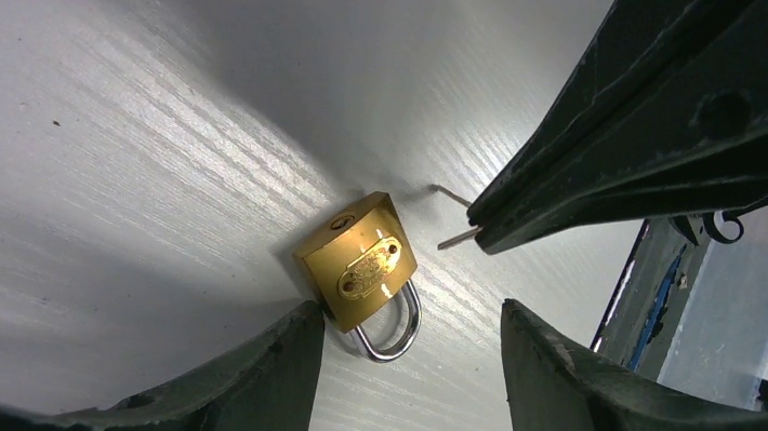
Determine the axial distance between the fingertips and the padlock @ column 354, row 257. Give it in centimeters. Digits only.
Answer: 0.9
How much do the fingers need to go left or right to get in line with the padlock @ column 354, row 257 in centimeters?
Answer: 1.6 to the left
